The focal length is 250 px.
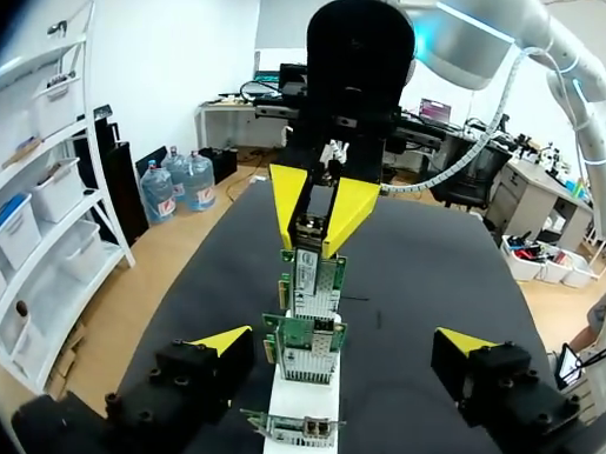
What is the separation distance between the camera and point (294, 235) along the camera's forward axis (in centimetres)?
12.2

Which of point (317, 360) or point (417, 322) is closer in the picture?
point (317, 360)

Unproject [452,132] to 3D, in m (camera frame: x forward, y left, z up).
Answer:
(2.020, -1.448, 0.984)

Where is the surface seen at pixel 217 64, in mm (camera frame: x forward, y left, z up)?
(2380, 1108, 1938)

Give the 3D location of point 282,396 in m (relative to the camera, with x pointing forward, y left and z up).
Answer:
(0.237, 0.031, -0.194)

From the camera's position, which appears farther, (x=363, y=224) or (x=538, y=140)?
(x=538, y=140)

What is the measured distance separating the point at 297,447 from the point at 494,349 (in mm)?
249

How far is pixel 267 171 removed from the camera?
270.0 centimetres

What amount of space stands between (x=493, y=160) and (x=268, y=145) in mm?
2688

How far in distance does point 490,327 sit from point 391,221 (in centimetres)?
33.3

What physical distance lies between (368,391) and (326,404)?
5.8cm

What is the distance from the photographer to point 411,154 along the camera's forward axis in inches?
103.71

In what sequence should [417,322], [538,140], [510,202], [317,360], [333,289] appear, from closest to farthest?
[317,360]
[333,289]
[417,322]
[510,202]
[538,140]

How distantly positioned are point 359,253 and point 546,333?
168.6 cm

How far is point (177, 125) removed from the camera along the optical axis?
7.256 feet

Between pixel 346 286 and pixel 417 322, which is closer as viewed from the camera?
pixel 417 322

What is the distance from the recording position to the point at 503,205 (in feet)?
5.027

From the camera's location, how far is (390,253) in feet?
1.537

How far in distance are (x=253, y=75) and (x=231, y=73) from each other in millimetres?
359

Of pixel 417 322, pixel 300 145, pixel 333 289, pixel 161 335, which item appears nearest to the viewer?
pixel 300 145

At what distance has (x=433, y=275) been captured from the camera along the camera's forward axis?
16.41 inches

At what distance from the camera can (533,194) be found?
1.240 metres

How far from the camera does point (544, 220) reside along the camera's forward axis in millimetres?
1291
